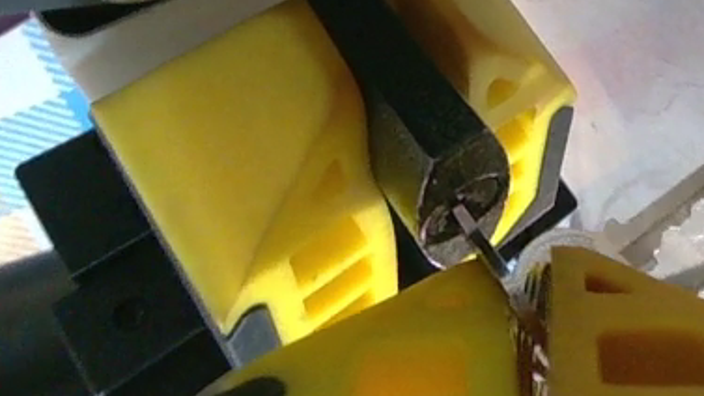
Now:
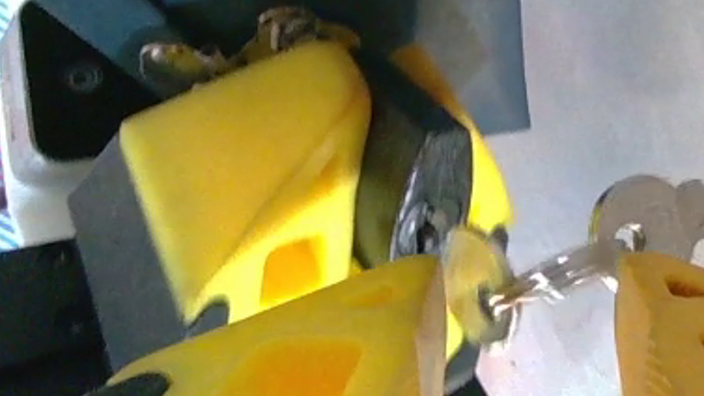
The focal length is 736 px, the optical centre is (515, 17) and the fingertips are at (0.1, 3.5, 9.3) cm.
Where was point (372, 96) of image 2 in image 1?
[359, 83]
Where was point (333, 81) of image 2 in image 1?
[307, 74]
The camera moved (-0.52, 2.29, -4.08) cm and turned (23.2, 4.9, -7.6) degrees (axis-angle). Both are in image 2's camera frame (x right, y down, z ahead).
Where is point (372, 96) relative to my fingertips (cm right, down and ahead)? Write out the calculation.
Match in image 1: (359, 83)
Lens distortion: small
With the camera's turn undone = (359, 83) rotated by (-23.2, -4.9, 7.6) degrees = (236, 388)
Shift in y = 388 − 96 = 292 px
Pixels from centre = 388 − 17 = 371 px
Depth = (focal length × move down − pixels from centre × move ahead) / shift = (736 × 2.29 − 371 × (-4.08)) / 292 = (1685.44 − (-1513.68)) / 292 = 3199.12 / 292 = 11.0 cm
Right of the camera = (x − centre x) × depth / focal length = (372 − 515) × 11.0 / 736 = -2.1 cm
Down from the camera = (y − centre y) × depth / focal length = (96 − 17) × 11.0 / 736 = 1.2 cm
Offset = (right, down, depth) − fingertips = (-2.1, 1.2, 11.0) − (0.1, 3.5, 9.3) = (-2.2, -2.3, 1.7) cm
Between the fingers? no
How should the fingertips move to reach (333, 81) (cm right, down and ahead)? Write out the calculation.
Match in image 1: (307, 74)
Lens distortion: small
With the camera's turn undone = (307, 74) rotated by (-23.2, -4.9, 7.6) degrees = (179, 369)
Shift in y = 369 − 81 = 288 px
Pixels from centre = 369 − 17 = 352 px
Depth = (focal length × move down − pixels from centre × move ahead) / shift = (736 × 2.29 − 352 × (-4.08)) / 288 = (1685.44 − (-1436.16)) / 288 = 3121.6 / 288 = 10.8 cm
Right of the camera = (x − centre x) × depth / focal length = (333 − 515) × 10.8 / 736 = -2.7 cm
Down from the camera = (y − centre y) × depth / focal length = (81 − 17) × 10.8 / 736 = 0.9 cm
Offset = (right, down, depth) − fingertips = (-2.7, 0.9, 10.8) − (0.1, 3.5, 9.3) = (-2.8, -2.6, 1.5) cm
Between the fingers? no
